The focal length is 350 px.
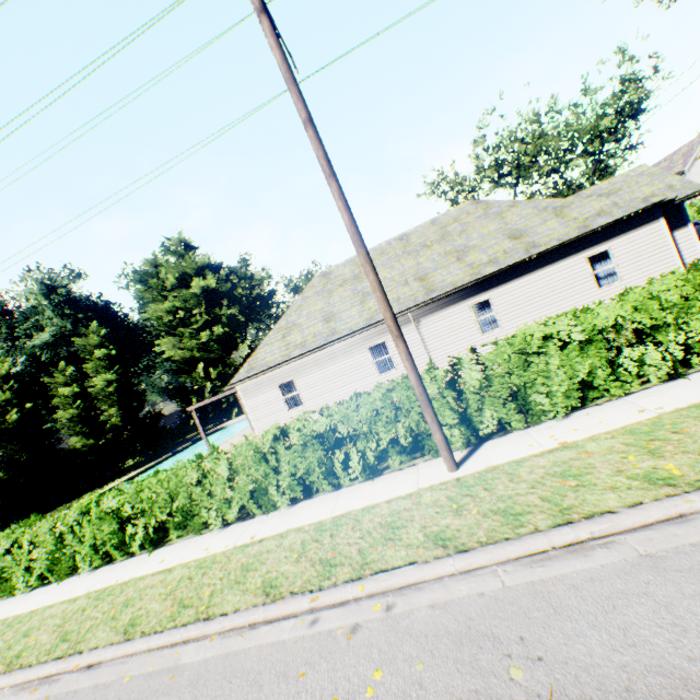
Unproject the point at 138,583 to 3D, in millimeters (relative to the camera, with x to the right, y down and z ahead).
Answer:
(-4403, 4858, 7281)

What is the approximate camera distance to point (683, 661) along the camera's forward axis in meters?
2.48

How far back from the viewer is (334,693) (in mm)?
3312

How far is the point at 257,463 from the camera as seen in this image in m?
8.04

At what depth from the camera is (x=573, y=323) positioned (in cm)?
661

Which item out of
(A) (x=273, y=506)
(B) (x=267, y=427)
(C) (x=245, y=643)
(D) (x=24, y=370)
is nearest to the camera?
(C) (x=245, y=643)

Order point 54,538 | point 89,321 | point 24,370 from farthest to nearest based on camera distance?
1. point 89,321
2. point 24,370
3. point 54,538

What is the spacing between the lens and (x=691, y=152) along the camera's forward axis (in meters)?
59.7

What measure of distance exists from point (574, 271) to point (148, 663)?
17590mm

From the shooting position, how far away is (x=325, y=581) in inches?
190

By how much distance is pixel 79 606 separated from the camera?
7.38m

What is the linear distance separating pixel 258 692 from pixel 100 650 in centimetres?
360

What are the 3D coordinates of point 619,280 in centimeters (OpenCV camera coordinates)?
(1122, -289, 1457)

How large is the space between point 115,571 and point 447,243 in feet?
59.3

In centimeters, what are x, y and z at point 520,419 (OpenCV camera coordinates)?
(343, 140, 705)

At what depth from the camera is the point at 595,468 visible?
4797mm

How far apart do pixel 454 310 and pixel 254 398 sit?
10852 mm

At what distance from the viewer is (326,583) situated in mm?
4770

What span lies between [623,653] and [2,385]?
136 feet

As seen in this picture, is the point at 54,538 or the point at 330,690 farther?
the point at 54,538

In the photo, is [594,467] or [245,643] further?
[594,467]

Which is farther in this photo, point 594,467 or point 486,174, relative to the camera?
point 486,174

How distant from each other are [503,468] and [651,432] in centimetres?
211
